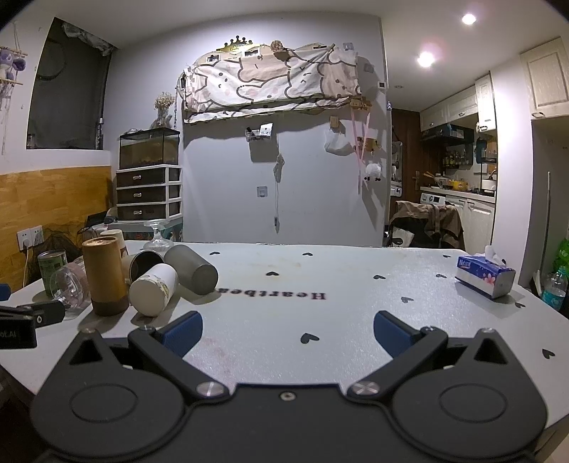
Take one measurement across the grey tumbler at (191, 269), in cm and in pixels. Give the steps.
Real span ≈ 6.5 cm
Endpoints: (180, 284), (201, 256)
Span in the image = sqrt((201 - 180)^2 + (284 - 256)^2) = 35 px
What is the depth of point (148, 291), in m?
0.362
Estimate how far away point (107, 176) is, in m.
1.377
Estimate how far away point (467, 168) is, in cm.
261.8
